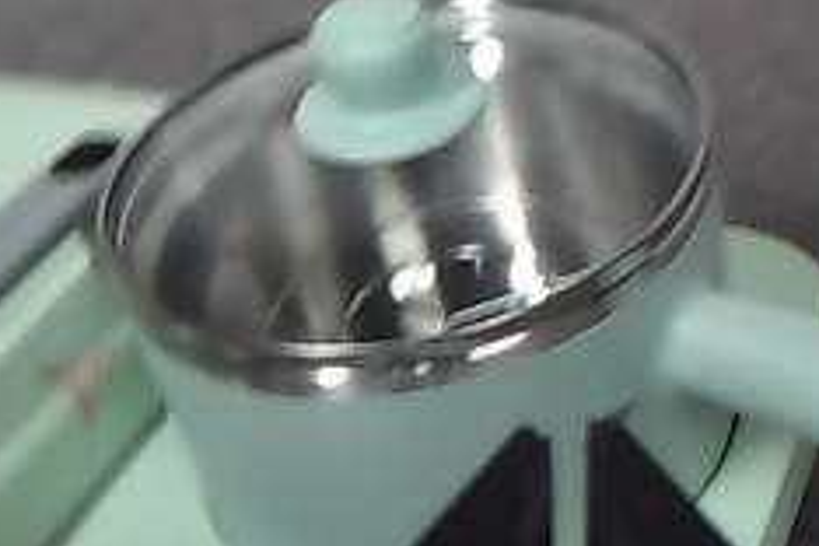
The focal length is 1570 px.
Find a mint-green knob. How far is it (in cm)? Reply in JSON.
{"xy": [397, 89], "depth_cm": 37.1}
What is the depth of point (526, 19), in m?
0.440
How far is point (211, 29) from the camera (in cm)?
79.3
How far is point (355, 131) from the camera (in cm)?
37.4
